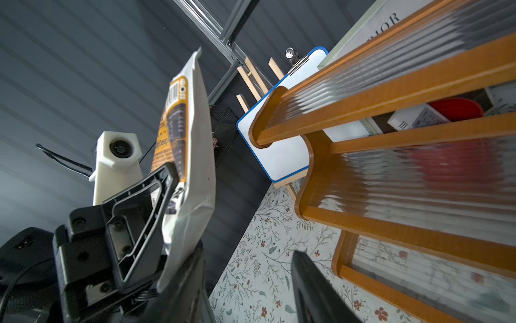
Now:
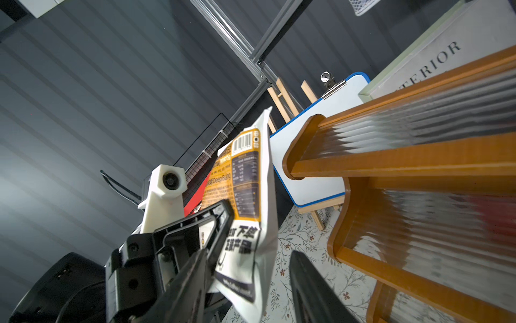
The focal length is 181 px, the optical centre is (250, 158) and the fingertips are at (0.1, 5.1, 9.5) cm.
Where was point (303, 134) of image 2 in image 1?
[267, 105]
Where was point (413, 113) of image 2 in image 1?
[359, 70]
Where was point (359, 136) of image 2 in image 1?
[313, 98]
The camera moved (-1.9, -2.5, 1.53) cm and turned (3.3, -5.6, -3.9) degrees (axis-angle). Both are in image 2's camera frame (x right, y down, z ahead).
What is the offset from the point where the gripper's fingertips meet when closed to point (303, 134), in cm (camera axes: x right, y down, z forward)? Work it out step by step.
Same point in image 1: (267, 105)
Lens distortion: small, but non-square pixels can throw off triangulation
Depth by eye ~ 26.7 cm
Right of the camera ~ 7.9 cm
Down from the camera ~ -3.3 cm
Offset = (right, down, depth) - fingertips = (7.9, -3.3, 26.7) - (0.1, 5.1, 9.5) = (7.8, -8.4, 17.2) cm
Between the fingers? no
